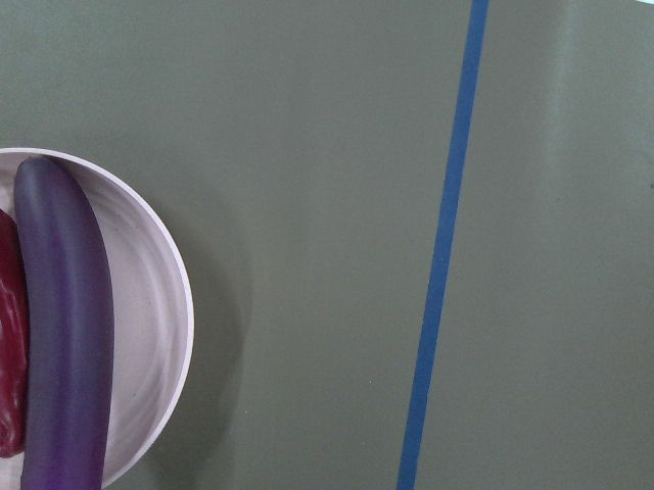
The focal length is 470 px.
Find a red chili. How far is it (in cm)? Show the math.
Pixel: (12, 275)
Edge pixels: (13, 222), (13, 454)
Span in the image = 454 - 222 = 232 px
Actual span ~ 12.6 cm
Depth = focal length * actual span / span in the image = 470 * 12.6 / 232 = 25.5 cm
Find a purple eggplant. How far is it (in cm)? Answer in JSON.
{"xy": [62, 245], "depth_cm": 24.5}
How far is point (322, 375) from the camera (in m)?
0.28
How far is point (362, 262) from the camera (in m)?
0.28
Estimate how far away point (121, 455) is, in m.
0.26
